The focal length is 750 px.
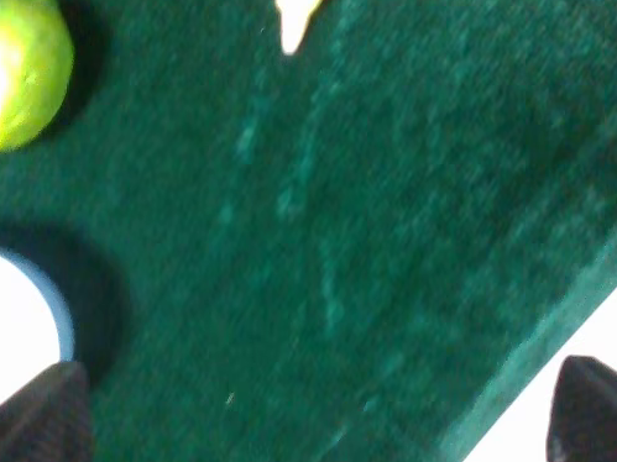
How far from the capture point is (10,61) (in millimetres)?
353

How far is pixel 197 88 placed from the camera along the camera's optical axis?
1.344ft

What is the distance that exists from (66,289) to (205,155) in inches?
4.17

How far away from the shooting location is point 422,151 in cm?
41.8

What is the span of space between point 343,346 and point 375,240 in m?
0.06

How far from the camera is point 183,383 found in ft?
1.36

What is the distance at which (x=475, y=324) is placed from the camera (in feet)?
1.39

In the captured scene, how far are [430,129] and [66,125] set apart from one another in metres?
0.20

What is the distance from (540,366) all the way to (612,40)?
7.33 inches

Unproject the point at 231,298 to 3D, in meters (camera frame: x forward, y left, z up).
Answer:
(0.414, 0.042, -0.037)

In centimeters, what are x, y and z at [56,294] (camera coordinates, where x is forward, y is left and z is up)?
(38.6, 13.0, -3.3)

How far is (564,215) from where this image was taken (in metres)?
0.42

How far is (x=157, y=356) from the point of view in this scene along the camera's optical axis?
0.41 metres

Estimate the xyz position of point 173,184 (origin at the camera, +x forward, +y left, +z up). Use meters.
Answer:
(0.410, 0.074, 0.025)

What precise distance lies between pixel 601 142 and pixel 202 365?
10.02 inches

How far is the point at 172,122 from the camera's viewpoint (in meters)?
0.41

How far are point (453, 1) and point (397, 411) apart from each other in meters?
0.23

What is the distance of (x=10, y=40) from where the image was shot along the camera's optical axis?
35.3 cm
